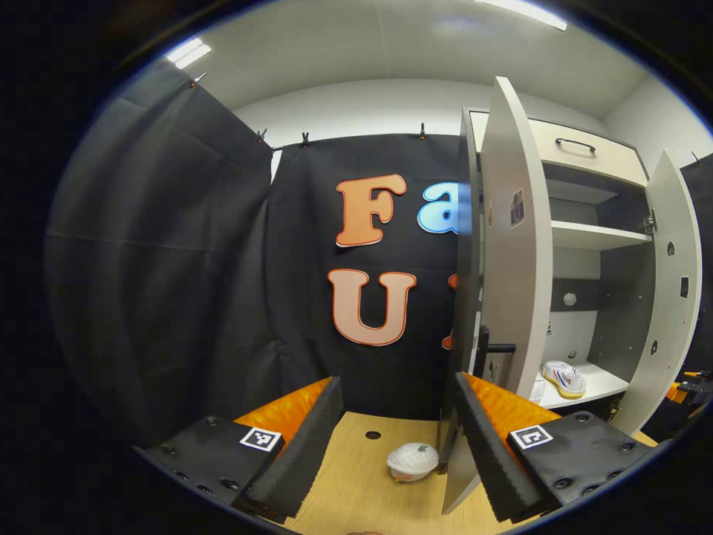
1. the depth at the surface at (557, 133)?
35 cm or so.
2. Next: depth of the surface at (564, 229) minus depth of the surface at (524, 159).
By about 24 cm.
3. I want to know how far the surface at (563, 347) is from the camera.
The depth is 56 cm.
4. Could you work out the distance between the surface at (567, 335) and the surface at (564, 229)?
48 cm or so.
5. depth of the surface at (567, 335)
56 cm, roughly.
